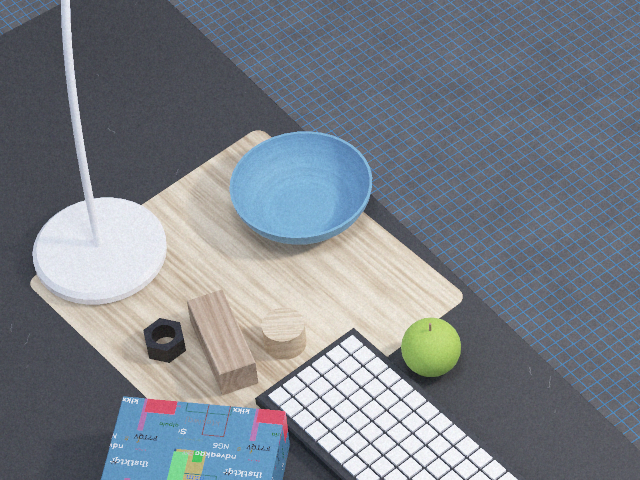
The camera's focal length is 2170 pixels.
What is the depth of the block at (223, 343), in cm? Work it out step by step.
True span ≈ 10.7 cm
Endpoints: (203, 296), (242, 388)
Apparent span = √((242 − 203)² + (388 − 296)²) = 100 px
Depth = focal length × true span ÷ apparent span = 2170 × 10.7 ÷ 100 = 232.2 cm
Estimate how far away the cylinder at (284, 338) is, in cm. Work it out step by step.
True span ≈ 5.2 cm
Endpoints: (281, 308), (287, 359)
Apparent span = √((287 − 281)² + (359 − 308)²) = 51 px
Depth = focal length × true span ÷ apparent span = 2170 × 5.2 ÷ 51 = 221.3 cm
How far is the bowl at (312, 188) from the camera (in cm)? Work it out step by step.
True span ≈ 15.0 cm
Endpoints: (230, 188), (371, 188)
Apparent span = 371 − 230 = 141 px
Depth = focal length × true span ÷ apparent span = 2170 × 15.0 ÷ 141 = 230.9 cm
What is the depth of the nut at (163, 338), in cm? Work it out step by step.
True span ≈ 4.8 cm
Endpoints: (159, 318), (169, 362)
Apparent span = √((169 − 159)² + (362 − 318)²) = 45 px
Depth = focal length × true span ÷ apparent span = 2170 × 4.8 ÷ 45 = 231.5 cm
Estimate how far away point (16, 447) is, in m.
2.159
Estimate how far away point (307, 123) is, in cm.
333.7
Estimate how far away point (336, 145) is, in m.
2.349
